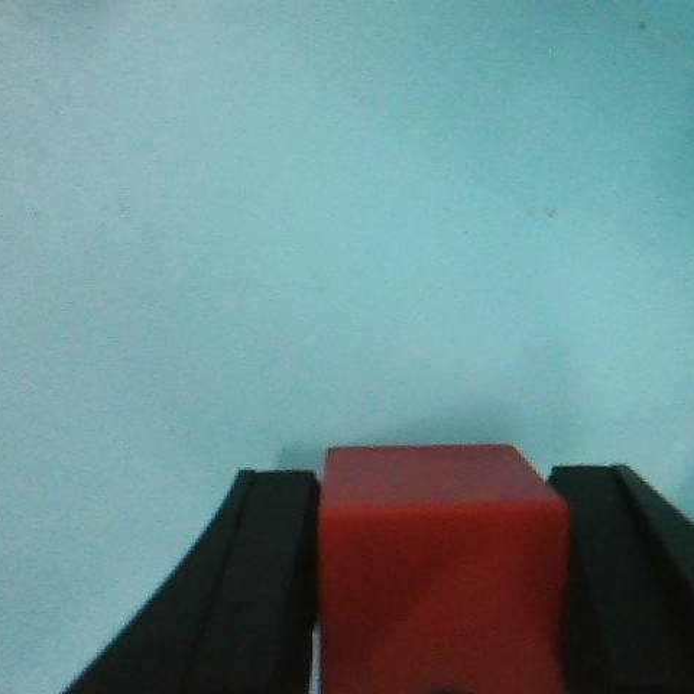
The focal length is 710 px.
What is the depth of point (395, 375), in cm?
14.8
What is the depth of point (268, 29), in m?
0.138
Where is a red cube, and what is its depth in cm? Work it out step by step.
Pixel: (446, 538)
Opposite edges: (320, 569), (566, 569)
Apparent span = 566 − 320 = 246 px
Physical span ≈ 3.4 cm
Distance = focal length × physical span / apparent span = 710 × 3.4 / 246 = 9.8 cm
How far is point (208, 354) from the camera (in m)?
0.141
